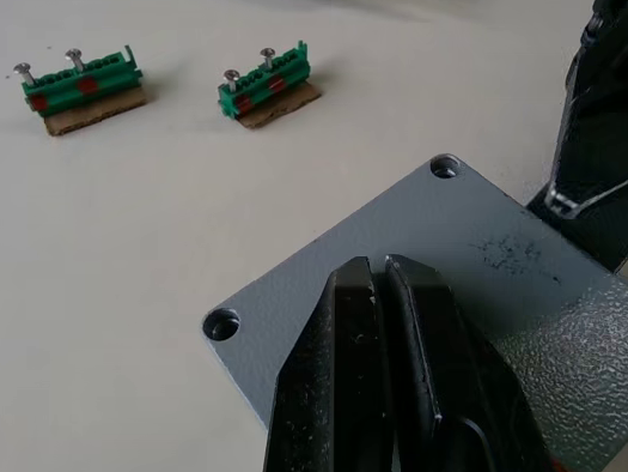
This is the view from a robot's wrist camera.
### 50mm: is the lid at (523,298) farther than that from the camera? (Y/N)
Y

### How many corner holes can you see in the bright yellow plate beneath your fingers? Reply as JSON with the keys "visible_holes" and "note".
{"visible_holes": 2, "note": "The plate is grey, not bright yellow."}

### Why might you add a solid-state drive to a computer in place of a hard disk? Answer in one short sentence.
A solid-state drive usually reads and writes data much faster than a hard disk.

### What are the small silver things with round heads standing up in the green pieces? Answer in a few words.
Small metal screws

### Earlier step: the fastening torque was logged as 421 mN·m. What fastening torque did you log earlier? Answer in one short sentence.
The logged fastening torque was 421 mN·m.

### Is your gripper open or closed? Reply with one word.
Closed

